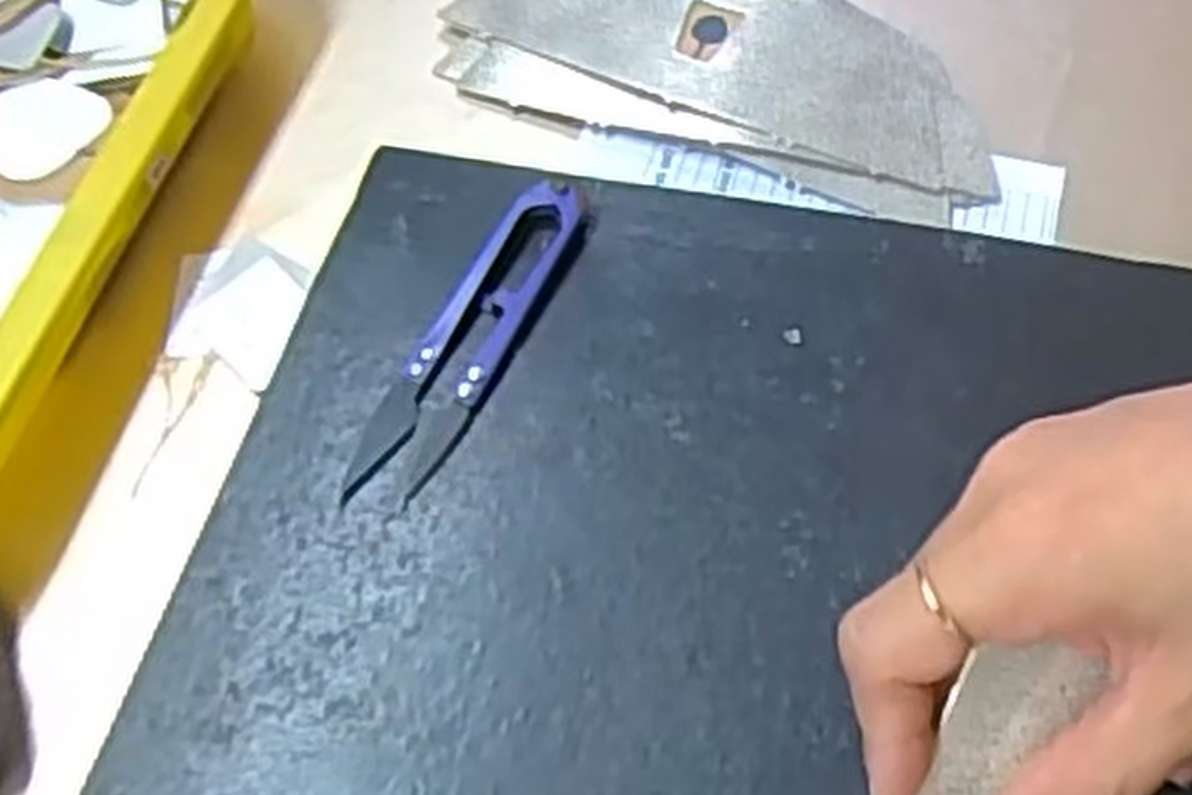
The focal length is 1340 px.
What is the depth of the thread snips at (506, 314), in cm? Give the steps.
Edges: (552, 181), (344, 507)
Physical span ≈ 10.2 cm
Apparent span = √((552 - 344)² + (507 - 181)²) = 387 px
Distance from the camera = focal length · physical span / apparent span = 1340 · 10.2 / 387 = 35.3 cm
